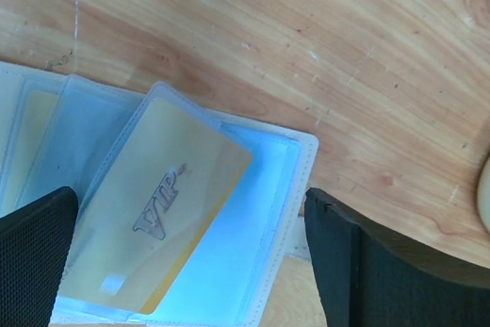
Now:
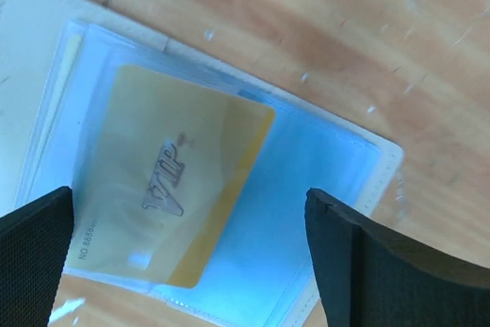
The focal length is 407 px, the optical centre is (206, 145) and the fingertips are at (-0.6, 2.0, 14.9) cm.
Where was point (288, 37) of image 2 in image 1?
[220, 90]
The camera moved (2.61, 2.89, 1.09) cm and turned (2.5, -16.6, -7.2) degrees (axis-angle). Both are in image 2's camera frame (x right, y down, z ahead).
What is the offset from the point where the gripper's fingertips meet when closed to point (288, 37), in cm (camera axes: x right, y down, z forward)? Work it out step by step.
In image 1: (220, 90)
Lens distortion: small
Corrected for the turn = (220, 90) rotated by (-2.5, 16.6, 7.2) degrees = (348, 115)
Disparity in y = 115 − 37 = 78 px
Pixels from centre = 115 − 145 = -30 px
Depth = (focal length × move down − pixels from centre × move ahead) / disparity = (407 × 2.89 − (-30) × 1.09) / 78 = (1176.23 − (-32.7)) / 78 = 1208.93 / 78 = 15.5 cm
Right of the camera = (x − centre x) × depth / focal length = (288 − 206) × 15.5 / 407 = 3.1 cm
Down from the camera = (y − centre y) × depth / focal length = (37 − 145) × 15.5 / 407 = -4.1 cm
Offset = (right, down, depth) − fingertips = (3.1, -4.1, 15.5) − (-0.6, 2.0, 14.9) = (3.7, -6.1, 0.6) cm
Between the fingers? no
